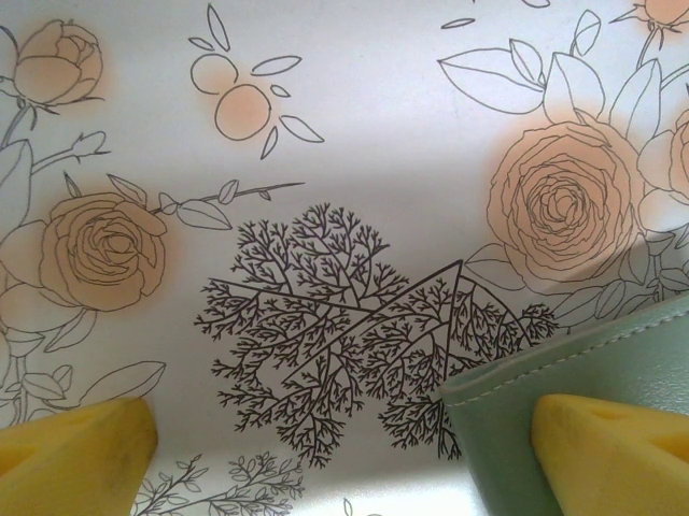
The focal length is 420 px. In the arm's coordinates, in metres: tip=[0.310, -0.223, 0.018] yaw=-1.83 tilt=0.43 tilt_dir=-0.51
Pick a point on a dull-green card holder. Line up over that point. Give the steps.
Dull-green card holder: pixel (632, 359)
Going straight down, the gripper lands at: (354, 404)
Offset right in the picture ≈ 0.059 m
Offset up in the picture ≈ 0.012 m
Picture right, in the arm's axes = (cos(yaw), sin(yaw)) = (cos(-1.83), sin(-1.83)) = (-0.256, -0.967)
Picture up, in the arm's axes = (-sin(yaw), cos(yaw)) = (0.967, -0.256)
Move = offset right * picture right + offset up * picture up = 0.059 * (-0.256, -0.967) + 0.012 * (0.967, -0.256) = (-0.003, -0.060) m
New position = tip + move = (0.310, -0.223) + (-0.003, -0.060) = (0.307, -0.283) m
Distance to move = sqrt((-0.003)^2 + (-0.060)^2) = 0.060 m
Already lined up (within 0.02 m)? 0.060 >= 0.02, so no
